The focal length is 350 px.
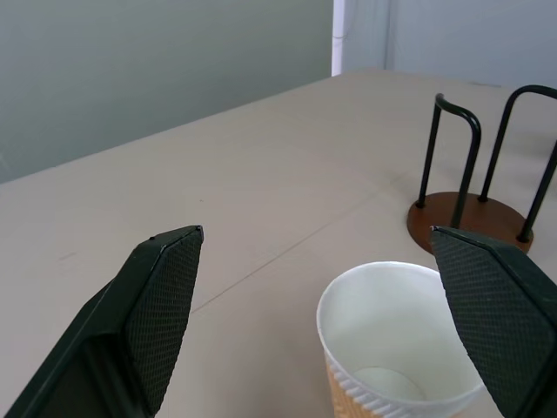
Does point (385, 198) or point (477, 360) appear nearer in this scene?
point (477, 360)

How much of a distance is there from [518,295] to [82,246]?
1.201ft

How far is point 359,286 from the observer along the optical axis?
0.169 m

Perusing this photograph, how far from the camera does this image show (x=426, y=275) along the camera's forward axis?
0.162 metres

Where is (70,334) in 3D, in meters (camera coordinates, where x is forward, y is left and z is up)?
(0.058, 0.035, -0.021)

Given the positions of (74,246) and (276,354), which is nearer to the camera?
(276,354)

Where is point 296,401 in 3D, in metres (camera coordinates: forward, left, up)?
(0.202, -0.011, -0.113)

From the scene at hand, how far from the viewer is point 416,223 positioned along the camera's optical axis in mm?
323

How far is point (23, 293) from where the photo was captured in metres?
0.291

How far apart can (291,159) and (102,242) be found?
253 mm

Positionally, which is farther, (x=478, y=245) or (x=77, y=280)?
(x=77, y=280)

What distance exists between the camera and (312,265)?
300 millimetres

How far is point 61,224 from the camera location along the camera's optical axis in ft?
1.240

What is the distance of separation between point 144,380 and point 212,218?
31.1 cm

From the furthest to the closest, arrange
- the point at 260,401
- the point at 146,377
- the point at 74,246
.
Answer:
the point at 74,246
the point at 260,401
the point at 146,377

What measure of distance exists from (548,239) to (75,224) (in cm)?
46.3

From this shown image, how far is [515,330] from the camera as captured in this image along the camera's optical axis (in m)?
0.066

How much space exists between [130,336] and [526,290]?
0.074 meters

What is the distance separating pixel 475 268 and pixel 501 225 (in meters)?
0.275

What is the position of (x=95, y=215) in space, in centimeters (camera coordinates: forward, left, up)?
(38.7, 20.6, -0.5)

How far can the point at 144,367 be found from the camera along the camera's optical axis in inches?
2.56

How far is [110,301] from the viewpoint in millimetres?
62

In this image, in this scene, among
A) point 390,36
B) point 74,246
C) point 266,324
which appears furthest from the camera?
point 390,36
